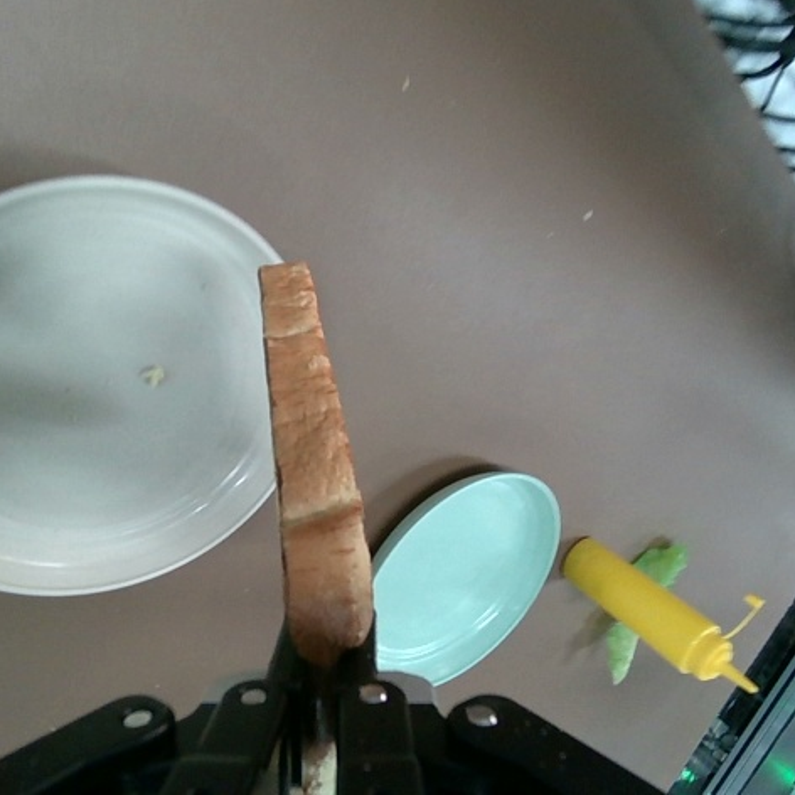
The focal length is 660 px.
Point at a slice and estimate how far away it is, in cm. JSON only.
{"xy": [315, 474], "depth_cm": 14.4}
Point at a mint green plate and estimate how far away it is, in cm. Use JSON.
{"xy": [472, 576], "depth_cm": 54.2}
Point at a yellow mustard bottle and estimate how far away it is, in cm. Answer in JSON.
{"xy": [654, 615], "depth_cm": 56.2}
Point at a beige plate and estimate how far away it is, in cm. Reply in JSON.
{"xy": [10, 393], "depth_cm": 27.7}
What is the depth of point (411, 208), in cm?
36.3
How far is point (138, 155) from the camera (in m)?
0.28
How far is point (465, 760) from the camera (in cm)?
10.5
